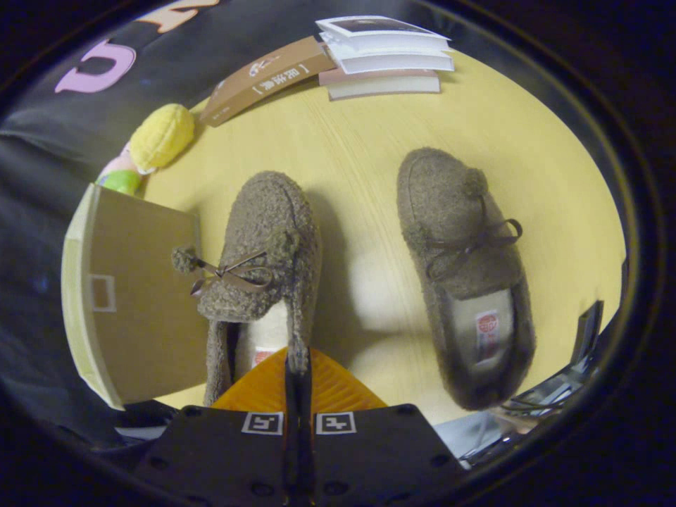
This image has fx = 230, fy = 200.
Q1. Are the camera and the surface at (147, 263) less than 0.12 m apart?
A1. Nope.

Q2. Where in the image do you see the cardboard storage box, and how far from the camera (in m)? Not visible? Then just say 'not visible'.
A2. (142, 303), 0.17 m

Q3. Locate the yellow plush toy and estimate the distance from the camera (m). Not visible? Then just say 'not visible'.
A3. (162, 135), 0.29 m

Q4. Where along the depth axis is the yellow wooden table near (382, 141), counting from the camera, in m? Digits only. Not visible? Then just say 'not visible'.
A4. 0.25

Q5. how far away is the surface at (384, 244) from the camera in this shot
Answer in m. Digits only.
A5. 0.22

